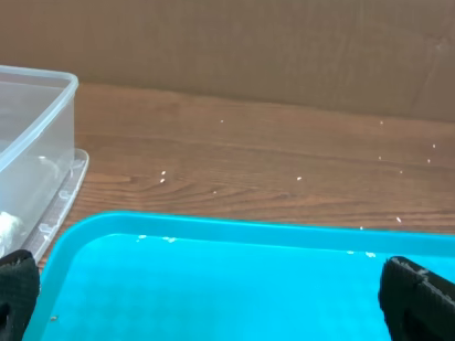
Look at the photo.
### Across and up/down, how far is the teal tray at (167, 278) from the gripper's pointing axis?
Left 34 mm; down 150 mm

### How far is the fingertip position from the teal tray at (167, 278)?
Approximately 207 mm

